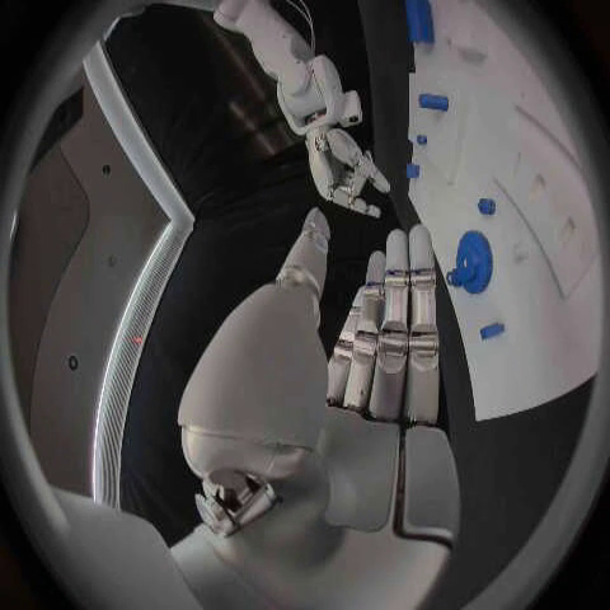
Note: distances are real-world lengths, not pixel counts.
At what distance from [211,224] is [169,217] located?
1.283ft

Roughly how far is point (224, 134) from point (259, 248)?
93.6cm

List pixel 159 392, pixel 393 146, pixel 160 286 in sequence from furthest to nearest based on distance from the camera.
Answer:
1. pixel 160 286
2. pixel 159 392
3. pixel 393 146

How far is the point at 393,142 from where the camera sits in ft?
1.206

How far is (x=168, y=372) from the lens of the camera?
0.825m

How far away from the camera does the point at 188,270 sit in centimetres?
117.8

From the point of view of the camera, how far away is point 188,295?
105.0 centimetres

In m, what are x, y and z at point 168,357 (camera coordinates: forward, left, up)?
(0.871, 0.901, -0.270)

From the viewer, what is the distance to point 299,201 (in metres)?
1.148

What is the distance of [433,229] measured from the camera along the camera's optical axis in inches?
9.90

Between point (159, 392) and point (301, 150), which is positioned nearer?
point (159, 392)

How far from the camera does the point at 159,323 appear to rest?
1.024 metres

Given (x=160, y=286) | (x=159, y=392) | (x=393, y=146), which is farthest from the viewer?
(x=160, y=286)

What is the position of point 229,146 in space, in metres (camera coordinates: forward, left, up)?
(1.148, 0.679, 1.080)

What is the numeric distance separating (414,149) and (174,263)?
167.4 centimetres

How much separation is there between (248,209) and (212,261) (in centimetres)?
46.0

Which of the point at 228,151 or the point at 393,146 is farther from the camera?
the point at 228,151

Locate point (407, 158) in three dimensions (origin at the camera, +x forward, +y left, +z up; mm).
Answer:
(302, -223, 267)

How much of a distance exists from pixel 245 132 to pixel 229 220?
608 millimetres

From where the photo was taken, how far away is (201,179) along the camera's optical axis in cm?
134.1

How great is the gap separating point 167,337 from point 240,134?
136.2 cm

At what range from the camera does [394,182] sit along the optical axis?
445mm
